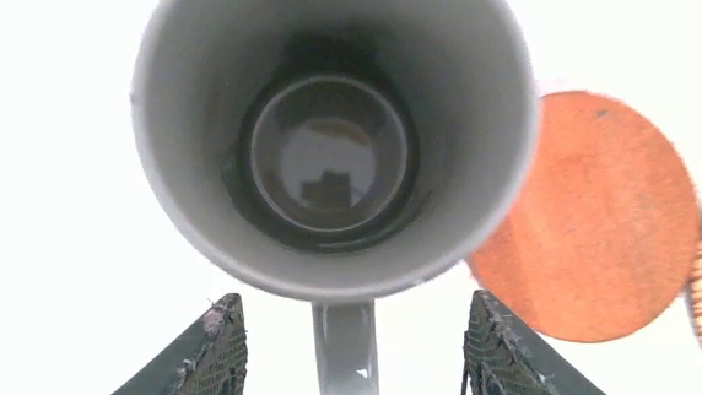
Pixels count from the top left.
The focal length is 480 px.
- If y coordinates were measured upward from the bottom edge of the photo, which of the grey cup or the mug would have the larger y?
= the mug
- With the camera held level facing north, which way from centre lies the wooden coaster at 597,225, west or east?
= east
